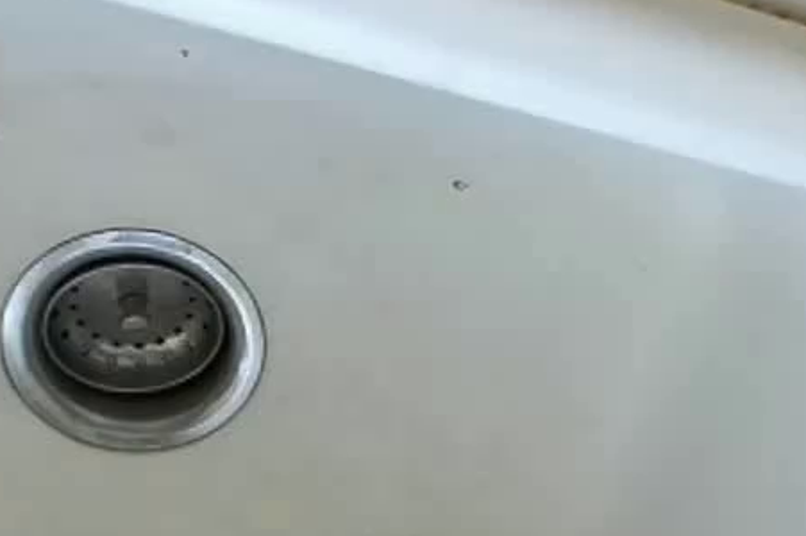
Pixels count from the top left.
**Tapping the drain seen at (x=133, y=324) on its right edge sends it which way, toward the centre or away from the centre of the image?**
Away from the centre

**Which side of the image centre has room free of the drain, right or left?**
Right

